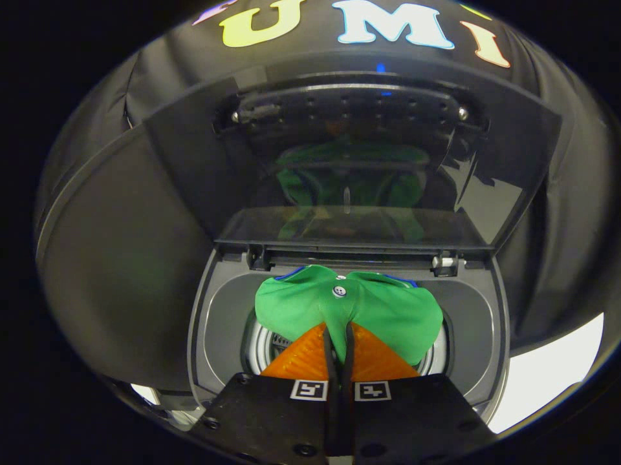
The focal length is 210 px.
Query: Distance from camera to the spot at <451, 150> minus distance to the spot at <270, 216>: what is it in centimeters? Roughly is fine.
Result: -10 centimeters
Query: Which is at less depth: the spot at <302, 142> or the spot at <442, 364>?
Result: The spot at <302, 142>
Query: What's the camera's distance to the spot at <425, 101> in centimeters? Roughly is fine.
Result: 10 centimeters
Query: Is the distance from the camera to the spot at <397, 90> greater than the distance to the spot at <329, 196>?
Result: No
